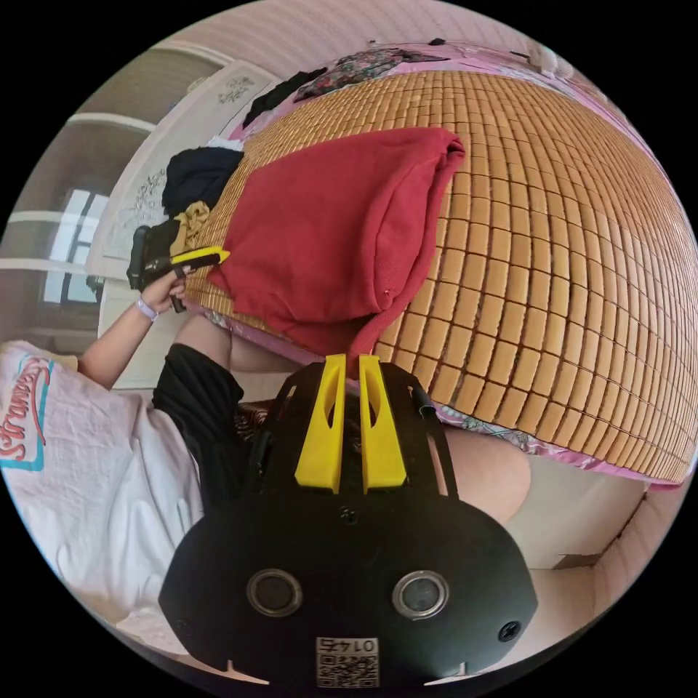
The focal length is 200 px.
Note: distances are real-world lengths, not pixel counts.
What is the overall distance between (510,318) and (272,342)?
0.316 meters

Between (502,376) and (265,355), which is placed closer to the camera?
(502,376)

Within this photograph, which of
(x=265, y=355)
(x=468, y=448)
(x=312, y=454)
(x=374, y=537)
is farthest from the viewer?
(x=265, y=355)

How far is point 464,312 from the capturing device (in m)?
0.171

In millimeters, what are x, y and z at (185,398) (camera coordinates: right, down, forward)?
(-320, 82, 317)

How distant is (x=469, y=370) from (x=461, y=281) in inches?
3.38

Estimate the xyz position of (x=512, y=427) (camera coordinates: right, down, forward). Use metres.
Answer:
(0.152, 0.066, 0.145)

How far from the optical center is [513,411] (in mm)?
145

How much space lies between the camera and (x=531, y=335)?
0.139 metres

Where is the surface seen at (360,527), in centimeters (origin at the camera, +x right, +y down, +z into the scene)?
(0.3, 4.4, 4.1)

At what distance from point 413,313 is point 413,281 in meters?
0.034

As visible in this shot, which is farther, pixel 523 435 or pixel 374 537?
pixel 523 435

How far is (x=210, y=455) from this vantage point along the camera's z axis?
0.242 m

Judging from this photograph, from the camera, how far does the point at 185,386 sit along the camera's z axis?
1.096ft

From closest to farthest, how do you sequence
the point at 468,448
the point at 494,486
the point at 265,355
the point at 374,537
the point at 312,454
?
the point at 374,537
the point at 312,454
the point at 494,486
the point at 468,448
the point at 265,355

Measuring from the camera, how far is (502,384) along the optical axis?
0.153 metres

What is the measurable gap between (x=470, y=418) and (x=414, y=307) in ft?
0.423

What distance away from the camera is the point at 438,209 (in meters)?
0.170

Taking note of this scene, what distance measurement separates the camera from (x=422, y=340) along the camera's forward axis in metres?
0.190

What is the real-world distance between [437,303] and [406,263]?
0.162 ft

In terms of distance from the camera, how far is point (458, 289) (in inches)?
6.83

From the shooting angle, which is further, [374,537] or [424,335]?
[424,335]

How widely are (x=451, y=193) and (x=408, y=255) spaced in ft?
0.385
